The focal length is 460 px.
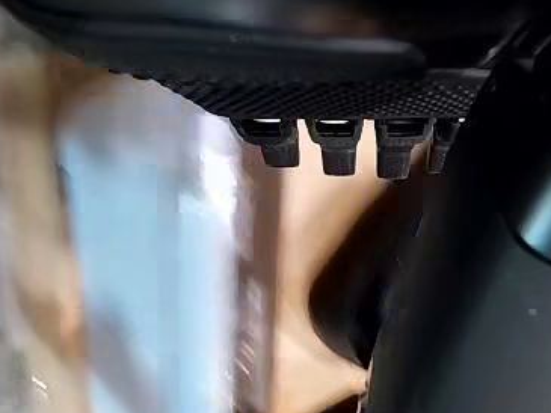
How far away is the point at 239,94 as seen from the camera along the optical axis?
97 millimetres

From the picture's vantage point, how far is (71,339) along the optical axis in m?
0.527

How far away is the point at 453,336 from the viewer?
58 millimetres

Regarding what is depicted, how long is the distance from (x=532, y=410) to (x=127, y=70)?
2.89 inches

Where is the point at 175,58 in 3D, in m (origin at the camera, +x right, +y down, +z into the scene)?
(-0.013, -0.020, 0.065)

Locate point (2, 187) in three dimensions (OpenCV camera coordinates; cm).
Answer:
(-31.7, -2.3, 62.5)

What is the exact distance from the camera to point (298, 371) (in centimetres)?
39.1

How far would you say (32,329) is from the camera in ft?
2.105

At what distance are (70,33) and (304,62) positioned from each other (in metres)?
0.028

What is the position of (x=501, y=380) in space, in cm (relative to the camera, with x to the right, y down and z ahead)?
(3.0, 2.4, 5.7)

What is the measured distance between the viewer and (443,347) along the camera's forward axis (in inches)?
2.38

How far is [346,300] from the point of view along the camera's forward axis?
367 mm

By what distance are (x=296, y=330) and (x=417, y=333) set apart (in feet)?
1.074

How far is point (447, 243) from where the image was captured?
0.058 m

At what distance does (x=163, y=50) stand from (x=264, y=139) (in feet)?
0.286

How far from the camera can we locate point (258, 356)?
1.313 feet

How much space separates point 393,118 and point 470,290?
0.056m

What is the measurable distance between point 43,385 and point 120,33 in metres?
0.692
